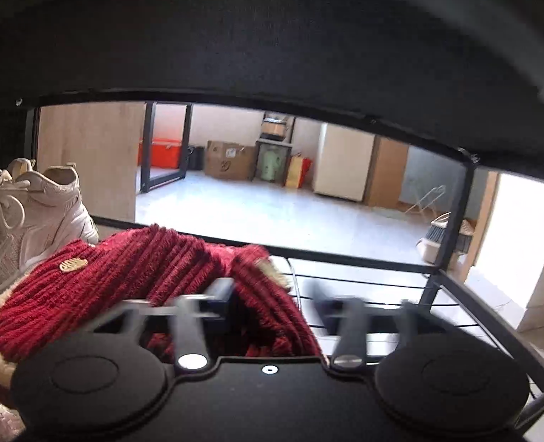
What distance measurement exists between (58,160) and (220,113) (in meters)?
2.31

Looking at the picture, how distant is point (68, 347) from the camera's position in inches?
1.93

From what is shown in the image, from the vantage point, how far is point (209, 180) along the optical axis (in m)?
2.29

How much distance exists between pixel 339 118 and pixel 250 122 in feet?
8.19

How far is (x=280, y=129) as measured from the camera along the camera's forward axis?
260.9cm

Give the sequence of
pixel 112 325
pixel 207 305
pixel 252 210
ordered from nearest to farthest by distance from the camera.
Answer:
pixel 112 325
pixel 207 305
pixel 252 210

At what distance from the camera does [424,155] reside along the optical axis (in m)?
2.18

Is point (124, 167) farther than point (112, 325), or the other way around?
point (124, 167)

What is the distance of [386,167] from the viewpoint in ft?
7.32

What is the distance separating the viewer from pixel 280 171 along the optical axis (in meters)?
2.72

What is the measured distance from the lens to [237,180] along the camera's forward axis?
2520 millimetres

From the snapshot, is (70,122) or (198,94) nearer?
(198,94)

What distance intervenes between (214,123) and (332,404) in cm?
275.0

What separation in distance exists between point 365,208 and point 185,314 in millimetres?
2350

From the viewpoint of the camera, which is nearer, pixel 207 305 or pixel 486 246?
pixel 207 305

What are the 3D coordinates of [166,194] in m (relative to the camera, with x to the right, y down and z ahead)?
(-0.690, -0.172, 1.643)

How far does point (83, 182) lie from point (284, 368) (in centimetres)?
69.3

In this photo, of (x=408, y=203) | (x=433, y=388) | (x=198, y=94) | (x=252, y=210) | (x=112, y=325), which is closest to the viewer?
(x=433, y=388)

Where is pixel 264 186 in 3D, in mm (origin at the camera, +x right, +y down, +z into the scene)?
(-72, -324, 2499)

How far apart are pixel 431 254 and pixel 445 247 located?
0.92 m

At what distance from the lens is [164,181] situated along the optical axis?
1.85 meters

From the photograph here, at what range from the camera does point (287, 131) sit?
2678 mm

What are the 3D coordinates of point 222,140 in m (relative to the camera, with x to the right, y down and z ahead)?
(-0.493, -0.811, 2.567)
